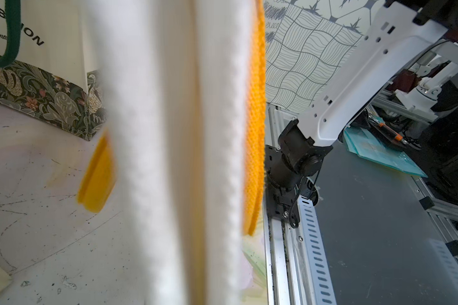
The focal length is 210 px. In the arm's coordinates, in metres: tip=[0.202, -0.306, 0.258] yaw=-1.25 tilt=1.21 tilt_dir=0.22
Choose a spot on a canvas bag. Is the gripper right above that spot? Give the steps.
Canvas bag: at (47, 84)
Where the gripper would land: (205, 279)
Gap right in the picture: about -0.244 m
Gap up in the picture: about 0.321 m
Picture right, in the arm's axes = (cos(yaw), sin(yaw)) = (cos(-1.25), sin(-1.25)) = (0.315, -0.949)
Picture up, in the arm's axes = (-sin(yaw), cos(yaw)) = (0.949, 0.315)
Move = gap right * picture right + gap up * picture up = -0.244 * (0.315, -0.949) + 0.321 * (0.949, 0.315) = (0.228, 0.333) m
Goal = tip + move = (0.202, -0.306) + (0.228, 0.333) = (0.430, 0.027) m
Distance to move = sqrt(0.228^2 + 0.333^2) = 0.404 m
Lined up (within 0.02 m)? 0.404 >= 0.02, so no
